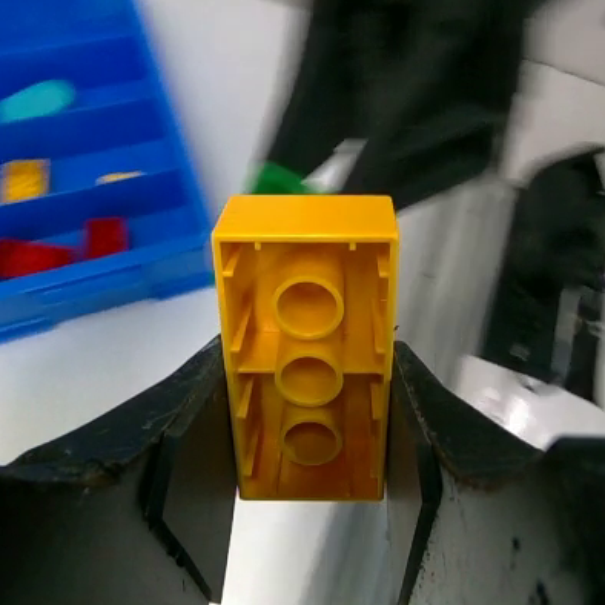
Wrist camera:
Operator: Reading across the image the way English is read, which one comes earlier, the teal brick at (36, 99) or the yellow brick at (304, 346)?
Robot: the teal brick
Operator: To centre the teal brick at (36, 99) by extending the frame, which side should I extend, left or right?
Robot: left
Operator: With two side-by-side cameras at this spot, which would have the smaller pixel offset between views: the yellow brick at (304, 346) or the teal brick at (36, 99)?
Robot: the teal brick
